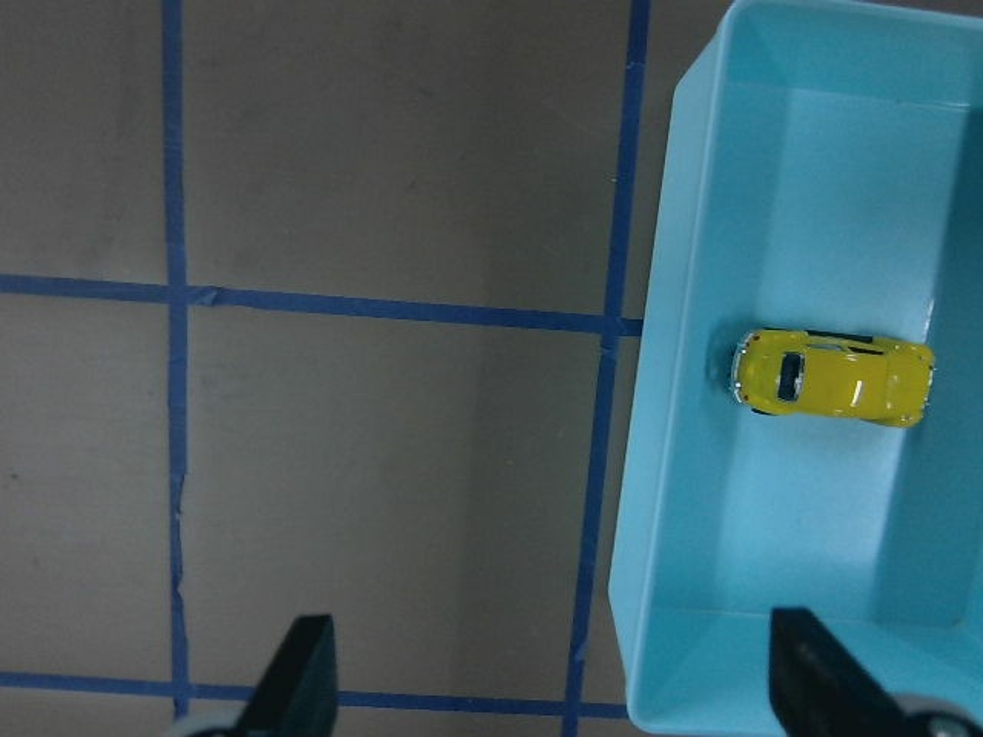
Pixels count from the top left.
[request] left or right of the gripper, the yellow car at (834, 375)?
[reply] right
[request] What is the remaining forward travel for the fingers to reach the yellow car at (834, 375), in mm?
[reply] 210 mm
